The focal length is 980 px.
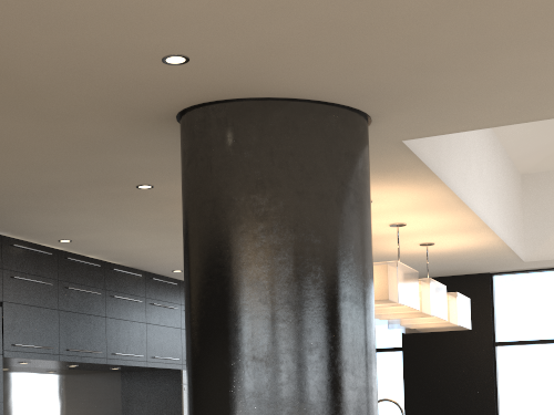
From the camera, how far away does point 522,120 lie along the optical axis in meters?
4.79

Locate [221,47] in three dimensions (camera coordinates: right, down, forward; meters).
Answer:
(-0.21, -0.57, 3.68)

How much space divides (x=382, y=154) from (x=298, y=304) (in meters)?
1.41

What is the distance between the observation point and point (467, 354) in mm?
9839

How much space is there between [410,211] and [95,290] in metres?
2.76

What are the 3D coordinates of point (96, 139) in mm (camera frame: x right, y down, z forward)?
(-864, -324, 4743)

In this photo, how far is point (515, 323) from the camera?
983 centimetres

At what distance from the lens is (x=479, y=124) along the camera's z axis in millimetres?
4829

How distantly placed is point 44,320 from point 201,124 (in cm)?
350

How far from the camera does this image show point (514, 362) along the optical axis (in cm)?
977

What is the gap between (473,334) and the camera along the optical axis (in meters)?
9.86

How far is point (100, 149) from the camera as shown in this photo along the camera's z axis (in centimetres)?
491

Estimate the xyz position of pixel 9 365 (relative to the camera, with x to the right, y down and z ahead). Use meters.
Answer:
(-2.20, 1.28, 7.82)

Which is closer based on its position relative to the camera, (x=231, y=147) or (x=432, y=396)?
(x=231, y=147)

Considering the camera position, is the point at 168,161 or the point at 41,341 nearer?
the point at 168,161

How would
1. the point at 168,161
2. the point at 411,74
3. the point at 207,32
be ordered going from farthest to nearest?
the point at 168,161 → the point at 411,74 → the point at 207,32

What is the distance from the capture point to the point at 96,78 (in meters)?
3.91

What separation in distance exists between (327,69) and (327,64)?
5cm

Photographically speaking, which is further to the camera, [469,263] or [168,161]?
[469,263]

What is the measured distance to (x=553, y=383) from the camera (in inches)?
378

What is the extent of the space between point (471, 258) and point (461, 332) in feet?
4.05

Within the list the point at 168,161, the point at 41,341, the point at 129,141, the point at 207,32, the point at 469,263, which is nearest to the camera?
the point at 207,32

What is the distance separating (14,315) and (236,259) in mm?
3316
